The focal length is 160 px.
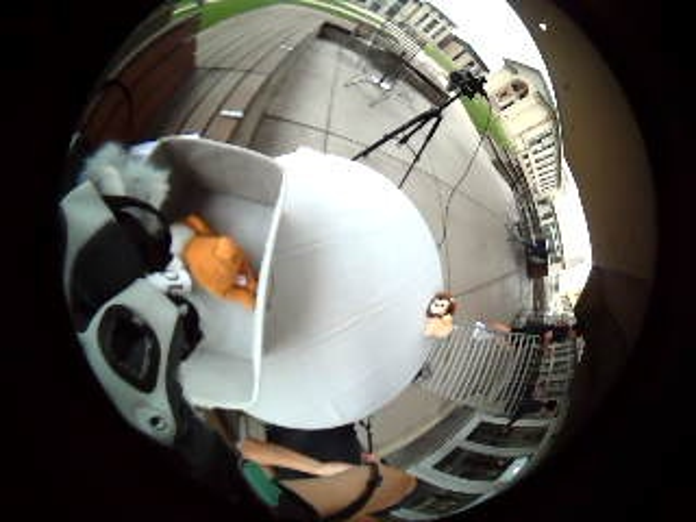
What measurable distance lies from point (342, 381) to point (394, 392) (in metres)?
0.208

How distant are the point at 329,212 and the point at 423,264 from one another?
34.1 centimetres

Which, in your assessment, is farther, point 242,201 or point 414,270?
point 414,270

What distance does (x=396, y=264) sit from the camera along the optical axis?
459mm

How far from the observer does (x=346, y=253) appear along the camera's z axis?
1.286 feet

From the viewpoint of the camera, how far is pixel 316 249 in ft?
1.179

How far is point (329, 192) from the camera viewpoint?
0.383m

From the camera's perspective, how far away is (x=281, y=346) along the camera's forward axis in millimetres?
300

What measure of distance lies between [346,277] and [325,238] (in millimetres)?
106

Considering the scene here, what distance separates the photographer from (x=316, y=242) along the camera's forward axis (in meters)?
0.361

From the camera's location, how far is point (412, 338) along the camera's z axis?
1.525ft

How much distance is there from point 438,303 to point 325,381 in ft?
1.375

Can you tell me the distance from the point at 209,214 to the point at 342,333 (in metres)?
0.395

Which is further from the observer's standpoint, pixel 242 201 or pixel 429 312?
pixel 429 312

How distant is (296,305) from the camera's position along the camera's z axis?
32.8 cm

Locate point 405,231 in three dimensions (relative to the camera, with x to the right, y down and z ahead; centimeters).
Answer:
(15.8, -5.9, 48.1)

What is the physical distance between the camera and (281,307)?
1.026 feet

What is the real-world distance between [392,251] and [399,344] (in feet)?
0.925

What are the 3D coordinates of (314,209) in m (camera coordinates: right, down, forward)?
(-0.089, -0.095, 0.364)

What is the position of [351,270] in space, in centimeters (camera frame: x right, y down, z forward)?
(-0.5, 4.7, 39.4)

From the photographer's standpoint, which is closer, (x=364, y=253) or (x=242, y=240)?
(x=242, y=240)
